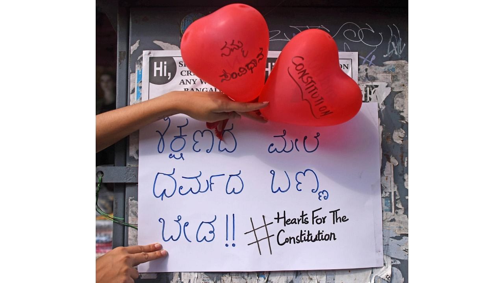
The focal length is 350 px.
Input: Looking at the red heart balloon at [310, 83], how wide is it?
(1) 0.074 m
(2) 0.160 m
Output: (2)
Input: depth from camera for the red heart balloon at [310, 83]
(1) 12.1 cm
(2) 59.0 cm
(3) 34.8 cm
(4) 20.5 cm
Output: (2)
